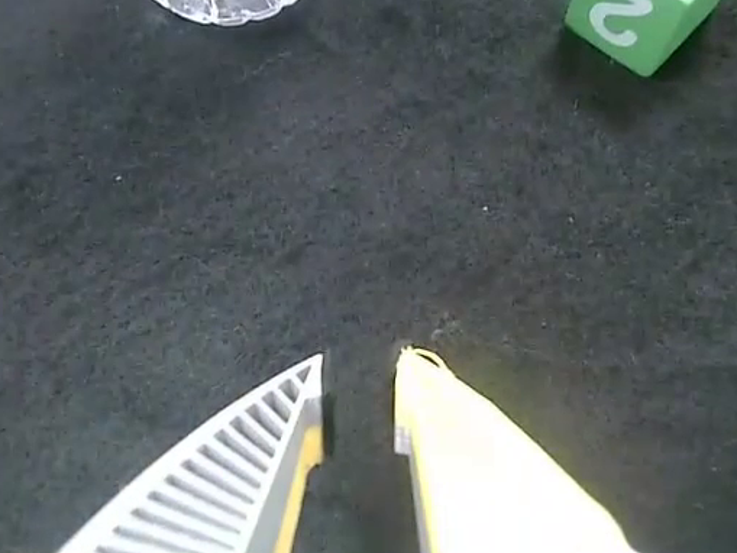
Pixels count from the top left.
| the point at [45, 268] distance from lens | 16.0 centimetres |
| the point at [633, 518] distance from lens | 14.1 centimetres |
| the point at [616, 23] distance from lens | 16.0 centimetres |
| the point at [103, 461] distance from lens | 14.7 centimetres |
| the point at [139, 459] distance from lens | 14.7 centimetres |
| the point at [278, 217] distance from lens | 16.2 centimetres |
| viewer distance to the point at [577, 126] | 16.5 centimetres |
